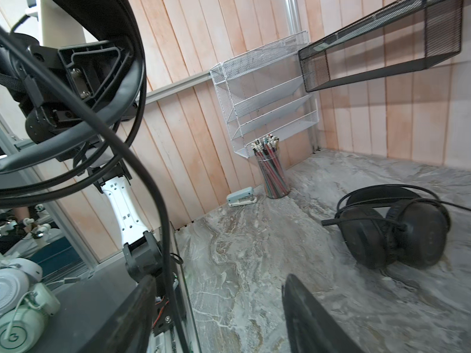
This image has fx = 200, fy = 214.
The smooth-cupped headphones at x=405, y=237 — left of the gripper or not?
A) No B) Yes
A
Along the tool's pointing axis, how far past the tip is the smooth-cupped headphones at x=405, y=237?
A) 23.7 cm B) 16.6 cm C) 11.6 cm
B
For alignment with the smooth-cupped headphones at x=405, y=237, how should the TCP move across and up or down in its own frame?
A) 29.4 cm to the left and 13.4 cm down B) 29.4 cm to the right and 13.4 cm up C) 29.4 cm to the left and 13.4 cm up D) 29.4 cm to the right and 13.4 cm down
D
